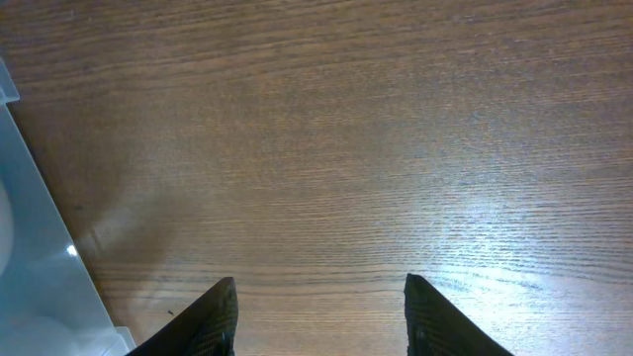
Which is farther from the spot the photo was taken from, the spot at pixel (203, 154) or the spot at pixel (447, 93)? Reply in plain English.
The farther one is the spot at pixel (203, 154).
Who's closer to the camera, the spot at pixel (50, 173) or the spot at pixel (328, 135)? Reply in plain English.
Pretty sure it's the spot at pixel (328, 135).
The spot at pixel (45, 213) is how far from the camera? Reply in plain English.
It's roughly 0.240 m from the lens.
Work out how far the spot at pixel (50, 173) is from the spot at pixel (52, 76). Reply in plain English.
Estimated: 0.074 m.
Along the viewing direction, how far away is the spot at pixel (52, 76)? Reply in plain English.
Roughly 0.212 m.
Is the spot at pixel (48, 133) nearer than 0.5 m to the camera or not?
Yes
